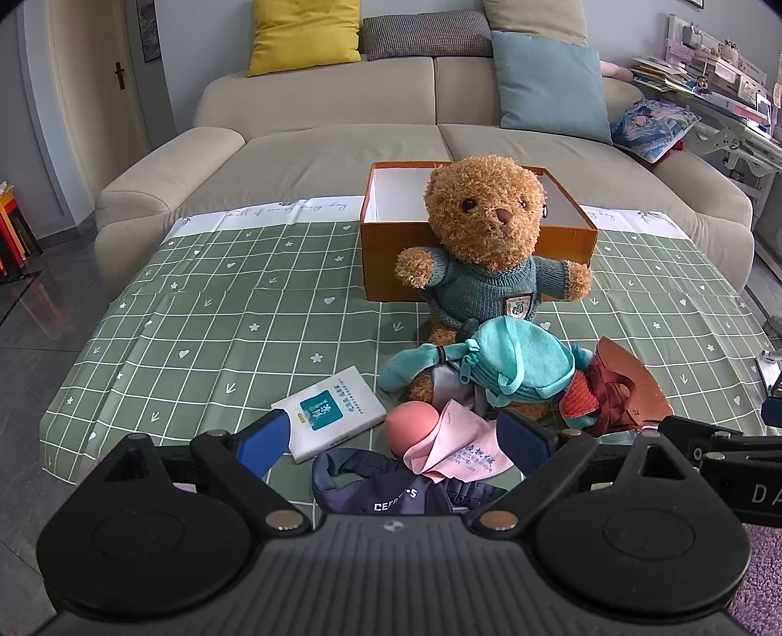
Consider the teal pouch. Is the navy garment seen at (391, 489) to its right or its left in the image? Left
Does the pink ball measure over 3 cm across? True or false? True
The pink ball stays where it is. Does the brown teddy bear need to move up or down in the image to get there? Down
